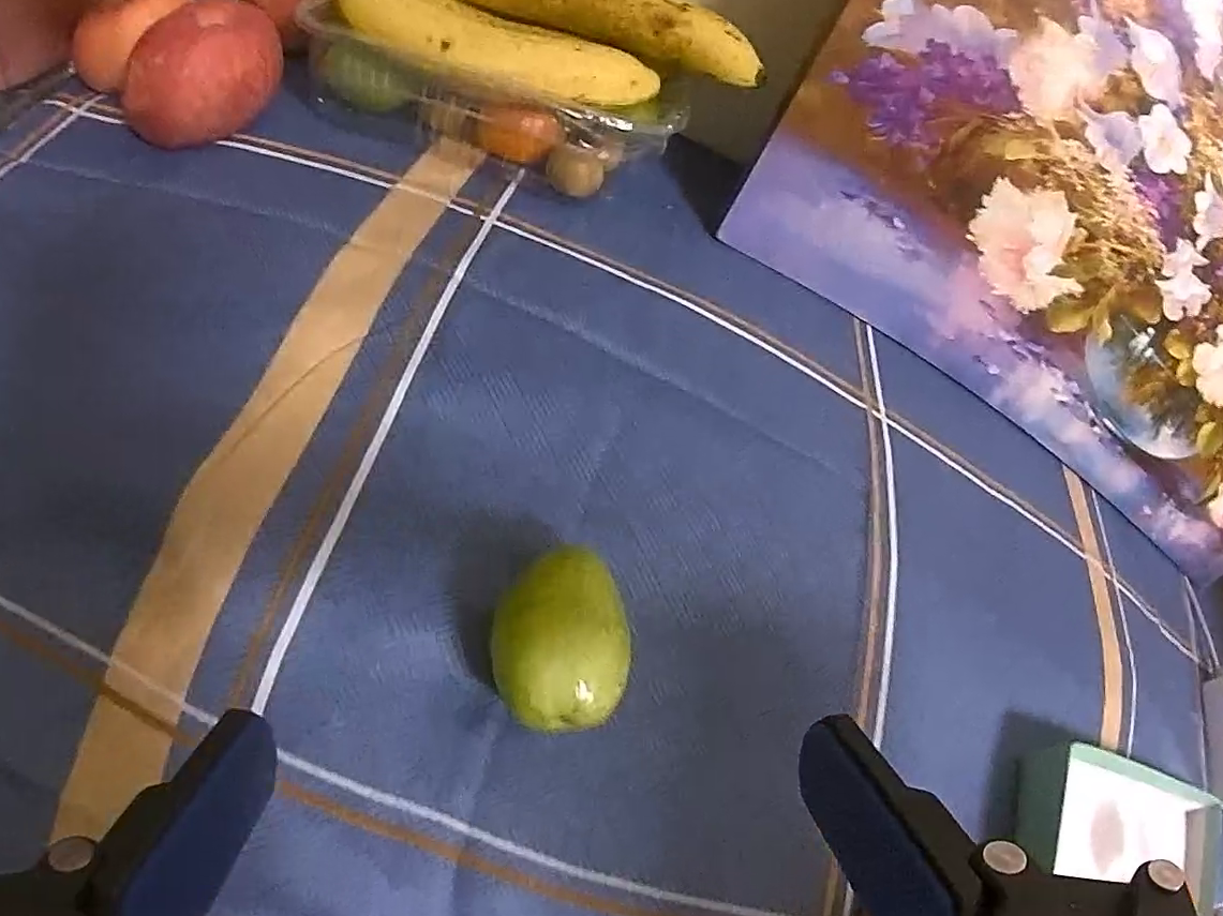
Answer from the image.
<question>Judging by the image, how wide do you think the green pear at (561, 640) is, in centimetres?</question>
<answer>approximately 3.7 centimetres</answer>
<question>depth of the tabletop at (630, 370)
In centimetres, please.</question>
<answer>approximately 24.3 centimetres</answer>
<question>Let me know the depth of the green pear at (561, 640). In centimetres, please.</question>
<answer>approximately 15.8 centimetres</answer>
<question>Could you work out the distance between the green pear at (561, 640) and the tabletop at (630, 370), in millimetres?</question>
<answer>approximately 125 millimetres</answer>
